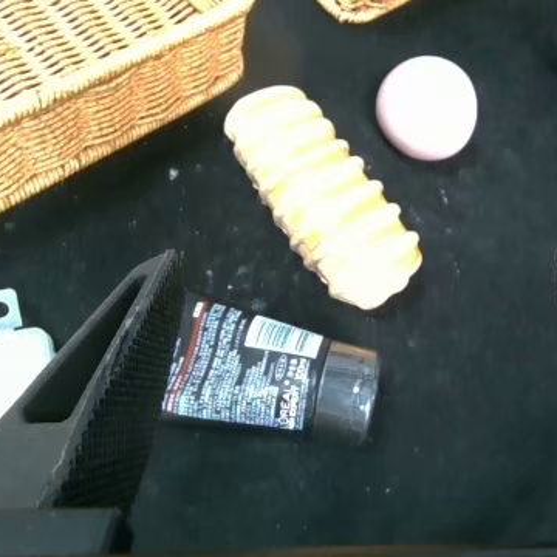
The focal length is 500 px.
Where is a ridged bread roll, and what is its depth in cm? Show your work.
Pixel: (356, 246)
Opposite edges: (244, 98), (396, 292)
Size in the image = √((396 − 244)² + (292 − 98)²) = 246 px
Physical size ≈ 14.3 cm
Distance from the camera = focal length × physical size ÷ size in the image = 500 × 14.3 ÷ 246 = 29.1 cm
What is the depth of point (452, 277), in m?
0.321
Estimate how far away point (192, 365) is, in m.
0.244
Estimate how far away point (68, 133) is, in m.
0.255
